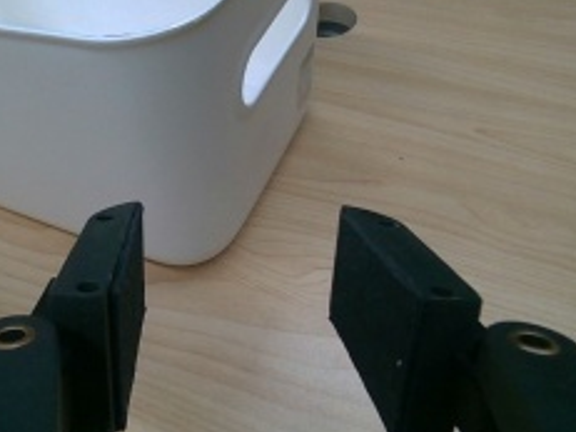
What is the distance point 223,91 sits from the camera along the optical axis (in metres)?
0.20

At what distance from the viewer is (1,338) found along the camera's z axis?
2.55 inches

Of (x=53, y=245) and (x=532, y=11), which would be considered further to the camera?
(x=532, y=11)

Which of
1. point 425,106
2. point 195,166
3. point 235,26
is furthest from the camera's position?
point 425,106

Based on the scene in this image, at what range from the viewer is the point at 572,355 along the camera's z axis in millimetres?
72

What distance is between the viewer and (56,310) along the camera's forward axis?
70 mm

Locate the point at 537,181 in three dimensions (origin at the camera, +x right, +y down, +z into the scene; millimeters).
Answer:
(136, -19, 329)

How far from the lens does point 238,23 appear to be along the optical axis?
7.74 inches

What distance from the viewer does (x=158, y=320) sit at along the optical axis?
0.27m

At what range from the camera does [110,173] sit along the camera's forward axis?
0.756 ft

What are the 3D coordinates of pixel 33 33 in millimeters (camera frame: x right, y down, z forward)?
(-86, -62, 174)

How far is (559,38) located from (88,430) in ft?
1.40

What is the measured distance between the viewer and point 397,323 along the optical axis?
8.2 centimetres

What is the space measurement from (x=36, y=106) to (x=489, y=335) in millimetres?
195

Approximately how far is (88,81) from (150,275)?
0.13 meters

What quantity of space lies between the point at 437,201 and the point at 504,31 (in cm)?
17.5

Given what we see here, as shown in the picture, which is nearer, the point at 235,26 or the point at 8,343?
the point at 8,343

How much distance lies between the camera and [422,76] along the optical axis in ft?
1.27

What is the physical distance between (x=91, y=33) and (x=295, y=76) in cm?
19.6

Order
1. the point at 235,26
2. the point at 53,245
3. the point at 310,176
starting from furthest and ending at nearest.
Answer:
the point at 310,176 > the point at 53,245 > the point at 235,26

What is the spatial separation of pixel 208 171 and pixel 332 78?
0.19 m

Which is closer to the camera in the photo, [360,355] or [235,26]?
[360,355]

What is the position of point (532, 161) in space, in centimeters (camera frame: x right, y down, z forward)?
(13.7, -3.1, 33.9)
